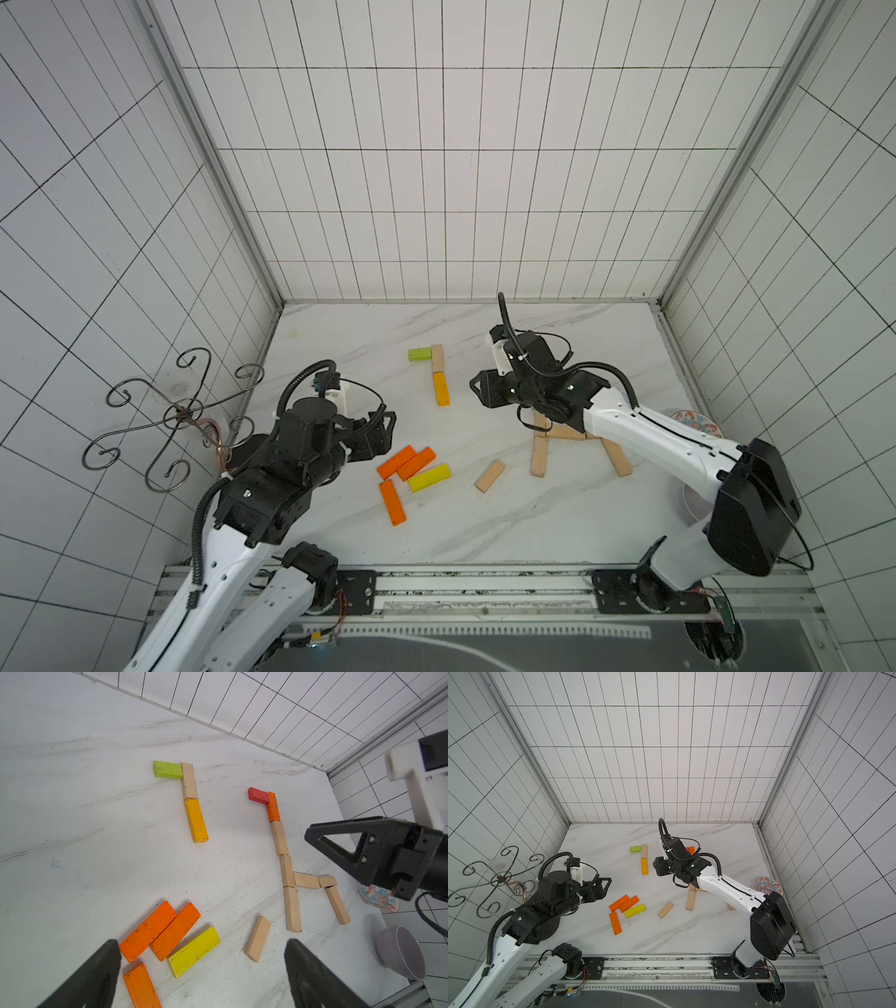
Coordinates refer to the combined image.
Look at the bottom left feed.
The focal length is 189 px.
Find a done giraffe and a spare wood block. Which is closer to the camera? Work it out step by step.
Done giraffe: at (286, 869), depth ≈ 45.5 cm
Spare wood block: at (257, 938), depth ≈ 35.5 cm
Depths: 35.5 < 45.5
Answer: spare wood block
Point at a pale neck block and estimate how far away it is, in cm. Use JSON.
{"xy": [188, 781], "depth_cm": 41.8}
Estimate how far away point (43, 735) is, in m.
0.329
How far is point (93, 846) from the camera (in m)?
0.301
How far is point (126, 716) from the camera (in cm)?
42.4
